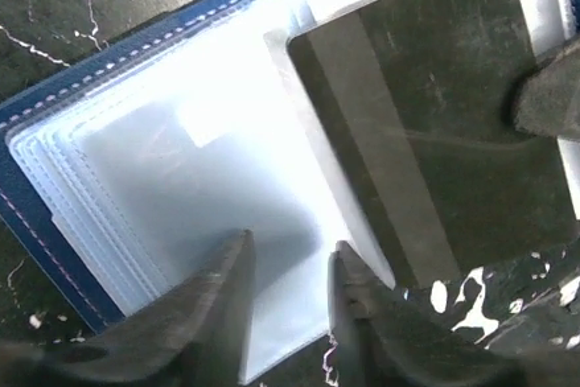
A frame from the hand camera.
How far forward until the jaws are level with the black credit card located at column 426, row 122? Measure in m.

roughly 0.021m

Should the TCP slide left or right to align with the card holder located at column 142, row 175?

left

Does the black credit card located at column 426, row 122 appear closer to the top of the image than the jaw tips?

yes

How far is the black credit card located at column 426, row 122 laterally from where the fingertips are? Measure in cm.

right by 3.5cm

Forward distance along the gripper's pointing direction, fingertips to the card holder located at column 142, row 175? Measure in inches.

roughly 0.3in

